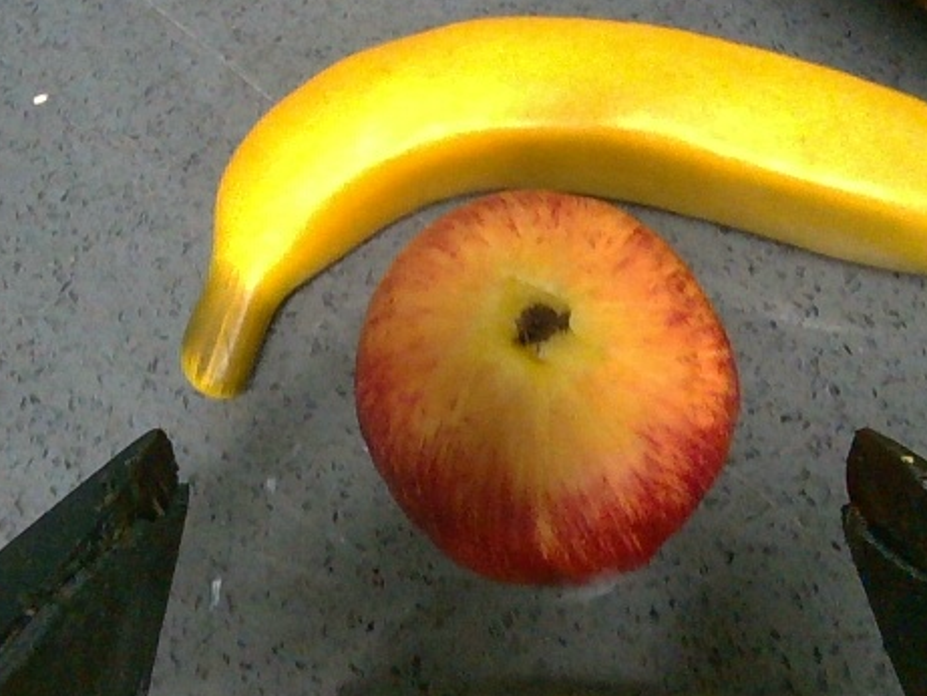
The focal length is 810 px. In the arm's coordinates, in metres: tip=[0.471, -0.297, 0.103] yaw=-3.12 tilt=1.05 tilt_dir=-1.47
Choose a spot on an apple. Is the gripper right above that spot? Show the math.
Apple: pixel (545, 385)
Spot straight below the gripper: (498, 484)
Offset right in the image ~ 0.007 m
Offset up in the image ~ 0.015 m
Image right, in the arm's axes = (cos(yaw), sin(yaw)) = (cos(-3.12), sin(-3.12)) = (-1.000, -0.022)
Image up, in the arm's axes = (-sin(yaw), cos(yaw)) = (0.022, -1.000)
Move = offset right * image right + offset up * image up = 0.007 * (-1.000, -0.022) + 0.015 * (0.022, -1.000) = (-0.007, -0.015) m
Goal = tip + move = (0.471, -0.297) + (-0.007, -0.015) = (0.464, -0.312) m
Length of the move = sqrt((-0.007)**2 + (-0.015)**2) = 0.017 m
Lined up (within 0.02 m)? 0.017 < 0.02, so yes
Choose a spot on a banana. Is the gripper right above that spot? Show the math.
Banana: pixel (586, 131)
Spot straight below the gripper: (498, 484)
Offset right in the image ~ 0.021 m
Offset up in the image ~ 0.083 m
Image right, in the arm's axes = (cos(yaw), sin(yaw)) = (cos(-3.12), sin(-3.12)) = (-1.000, -0.022)
Image up, in the arm's axes = (-sin(yaw), cos(yaw)) = (0.022, -1.000)
Move = offset right * image right + offset up * image up = 0.021 * (-1.000, -0.022) + 0.083 * (0.022, -1.000) = (-0.019, -0.083) m
Goal = tip + move = (0.471, -0.297) + (-0.019, -0.083) = (0.452, -0.380) m
Length of the move = sqrt((-0.019)**2 + (-0.083)**2) = 0.085 m
Lined up (within 0.02 m)? 0.085 >= 0.02, so no
